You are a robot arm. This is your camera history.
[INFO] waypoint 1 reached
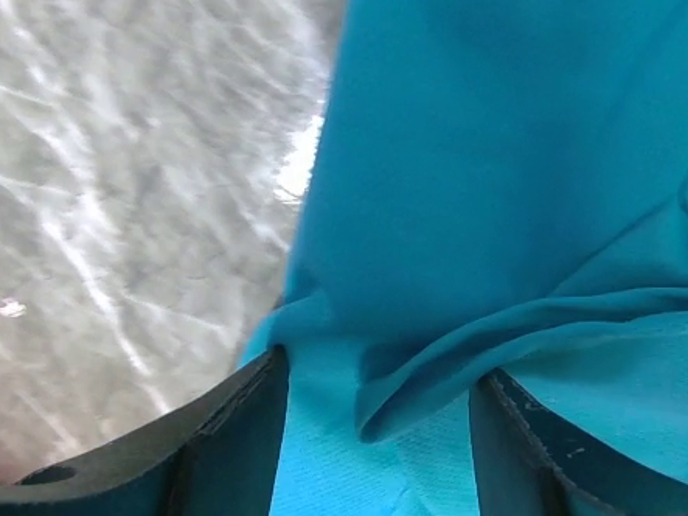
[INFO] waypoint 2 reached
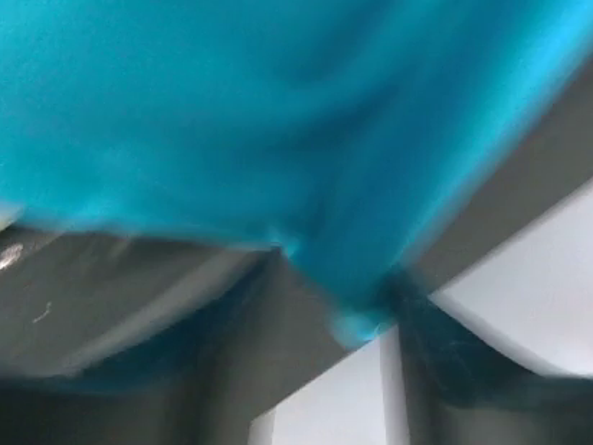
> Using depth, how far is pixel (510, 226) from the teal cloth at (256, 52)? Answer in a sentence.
I'd say 134 millimetres.
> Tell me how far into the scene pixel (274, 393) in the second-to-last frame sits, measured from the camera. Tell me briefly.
Roughly 135 millimetres.
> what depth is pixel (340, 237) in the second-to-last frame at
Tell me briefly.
About 144 millimetres from the camera.
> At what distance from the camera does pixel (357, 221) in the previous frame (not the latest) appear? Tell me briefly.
Somewhere near 141 millimetres.
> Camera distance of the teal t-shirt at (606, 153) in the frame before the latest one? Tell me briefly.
About 122 millimetres.
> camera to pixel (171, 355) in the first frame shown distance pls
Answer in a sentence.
The camera is 180 millimetres from pixel (171, 355) in the first frame shown.
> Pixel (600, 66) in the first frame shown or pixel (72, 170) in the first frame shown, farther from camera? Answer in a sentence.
Pixel (72, 170) in the first frame shown is more distant.
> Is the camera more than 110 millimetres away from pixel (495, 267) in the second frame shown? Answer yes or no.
yes
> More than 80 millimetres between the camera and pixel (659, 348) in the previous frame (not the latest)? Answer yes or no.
yes
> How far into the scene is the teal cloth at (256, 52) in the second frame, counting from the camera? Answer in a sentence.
I'd estimate 128 millimetres.
